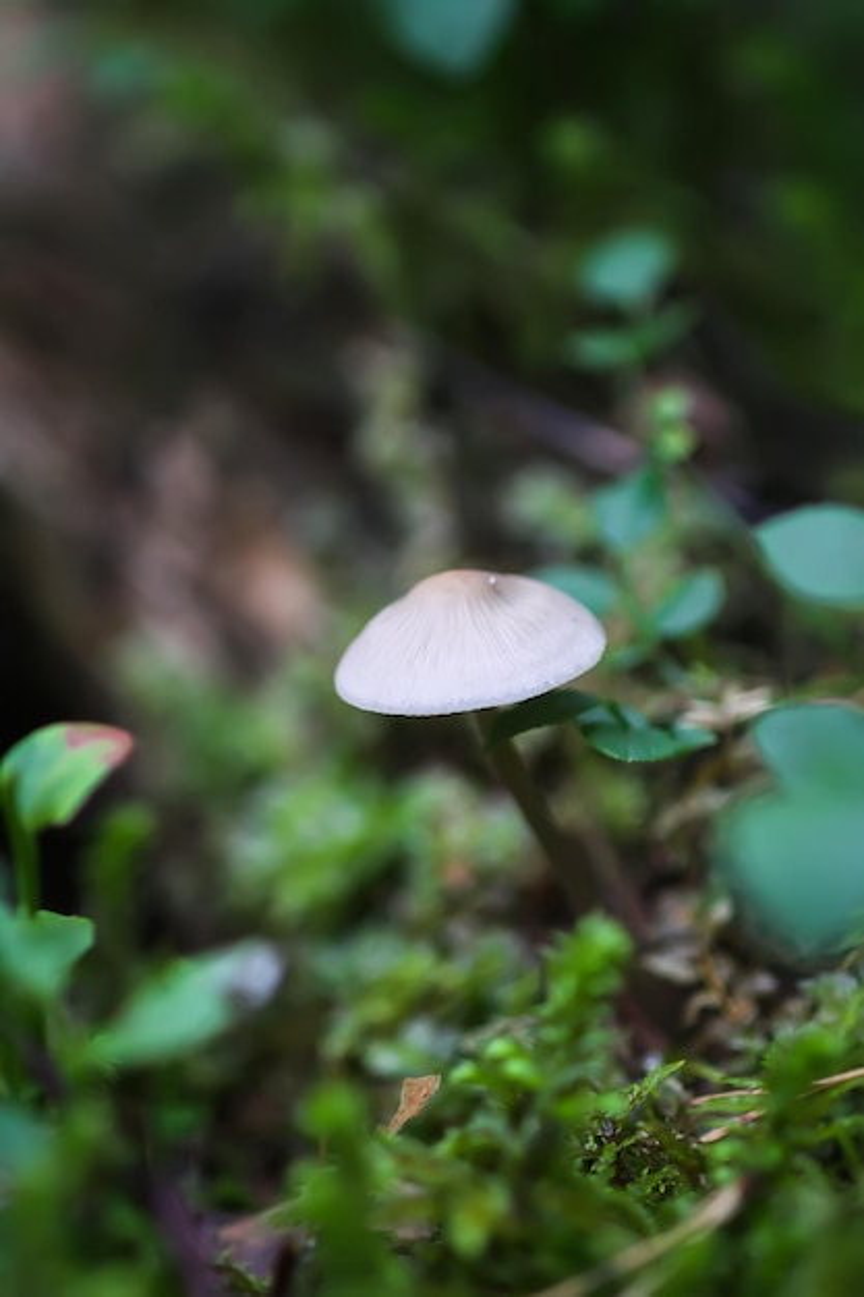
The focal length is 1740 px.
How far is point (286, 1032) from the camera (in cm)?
22.1
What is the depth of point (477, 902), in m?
0.218
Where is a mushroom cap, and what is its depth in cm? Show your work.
Position in the image: (469, 647)
Opposite edges: (336, 672), (597, 622)
Span in the image = √((597 − 336)² + (672 − 622)²) = 266 px
Real span ≈ 2.3 cm
Depth = focal length × real span / span in the image = 1740 × 2.3 / 266 = 15.0 cm
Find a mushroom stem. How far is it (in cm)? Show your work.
Position in the image: (558, 844)
Opposite edges: (473, 713), (637, 937)
Span in the image = √((637 − 473)² + (937 − 713)²) = 278 px
Real span ≈ 2.8 cm
Depth = focal length × real span / span in the image = 1740 × 2.8 / 278 = 17.5 cm
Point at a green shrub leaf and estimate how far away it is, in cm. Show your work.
Position in the image: (183, 1007)
Opposite edges: (90, 1061), (272, 954)
Span in the image = √((272 − 90)² + (1061 − 954)²) = 211 px
Real span ≈ 1.6 cm
Depth = focal length × real span / span in the image = 1740 × 1.6 / 211 = 13.2 cm
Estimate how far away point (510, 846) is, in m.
0.221
